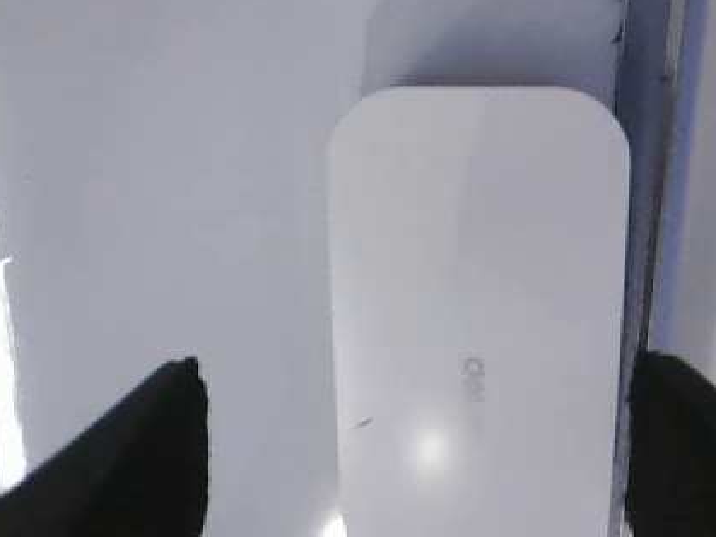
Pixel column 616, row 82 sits 18 cm from the camera.
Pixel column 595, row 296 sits 17 cm from the camera.
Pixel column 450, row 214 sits 17 cm from the camera.
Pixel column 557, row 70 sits 18 cm from the camera.
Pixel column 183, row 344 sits 22 cm from the camera.
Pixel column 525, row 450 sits 18 cm from the camera.
